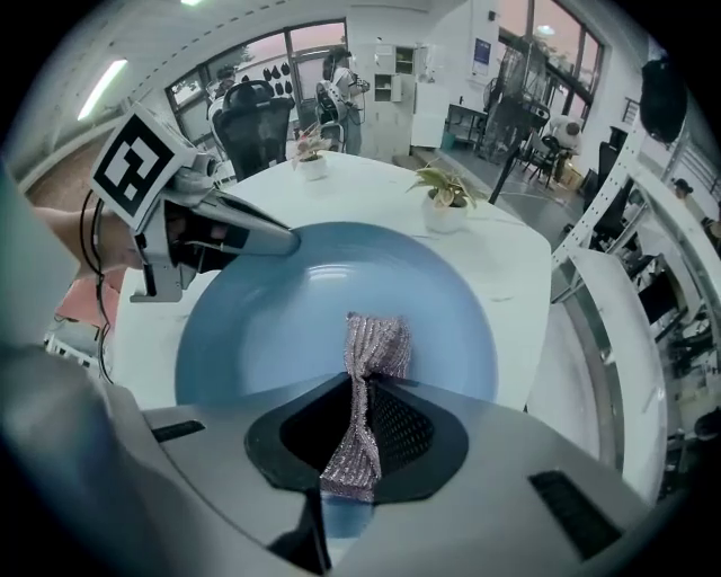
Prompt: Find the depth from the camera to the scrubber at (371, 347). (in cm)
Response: Roughly 10.7cm

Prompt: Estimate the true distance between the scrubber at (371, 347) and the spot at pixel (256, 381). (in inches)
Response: Roughly 4.3in

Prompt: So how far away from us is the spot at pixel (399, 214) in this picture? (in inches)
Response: Roughly 9.5in

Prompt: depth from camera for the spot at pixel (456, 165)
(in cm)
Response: Roughly 175.1cm

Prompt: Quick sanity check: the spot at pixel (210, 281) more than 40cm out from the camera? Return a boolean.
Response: False

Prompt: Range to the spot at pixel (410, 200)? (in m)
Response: Roughly 0.266m

